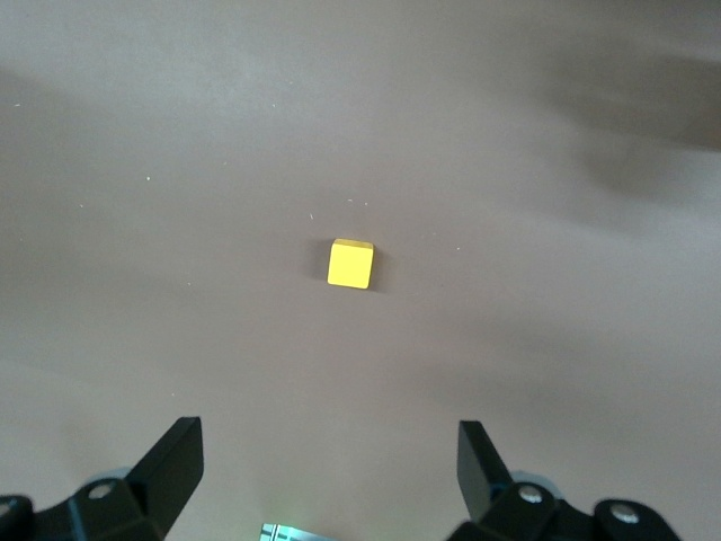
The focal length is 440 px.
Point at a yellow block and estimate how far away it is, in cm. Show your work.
Pixel: (352, 256)
Edges: (347, 286), (353, 241)
Size in the image = √((353 − 347)² + (286 − 241)²) = 45 px
True size ≈ 5.7 cm
Distance = focal length × true size ÷ size in the image = 440 × 5.7 ÷ 45 = 55.7 cm
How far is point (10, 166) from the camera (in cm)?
57.5
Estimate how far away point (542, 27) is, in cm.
50.0
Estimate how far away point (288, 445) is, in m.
0.638
